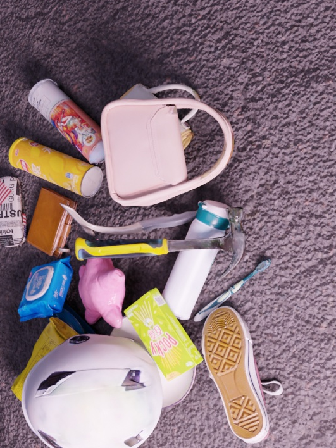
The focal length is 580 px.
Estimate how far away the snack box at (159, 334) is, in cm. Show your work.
Edges: (138, 299), (186, 371)
Real size across the line of sight ≈ 15.9 cm
Size in pixels = √((186 − 138)² + (371 − 299)²) = 87 px
Depth = focal length × real size ÷ size in pixels = 580 × 15.9 ÷ 87 = 106.0 cm
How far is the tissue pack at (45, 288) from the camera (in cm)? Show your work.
Edges: (69, 256), (20, 321)
Real size across the line of sight ≈ 17.2 cm
Size in pixels = √((69 − 20)² + (321 − 256)²) = 81 px
Depth = focal length × real size ÷ size in pixels = 580 × 17.2 ÷ 81 = 123.2 cm
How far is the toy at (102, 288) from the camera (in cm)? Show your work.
Edges: (110, 259), (110, 326)
Real size across the line of sight ≈ 13.4 cm
Size in pixels = 326 − 259 = 67 px
Depth = focal length × real size ÷ size in pixels = 580 × 13.4 ÷ 67 = 116.0 cm
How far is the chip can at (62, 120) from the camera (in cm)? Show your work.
Edges: (32, 87), (104, 157)
Real size across the line of sight ≈ 21.2 cm
Size in pixels = √((104 − 32)² + (157 − 87)²) = 100 px
Depth = focal length × real size ÷ size in pixels = 580 × 21.2 ÷ 100 = 123.0 cm
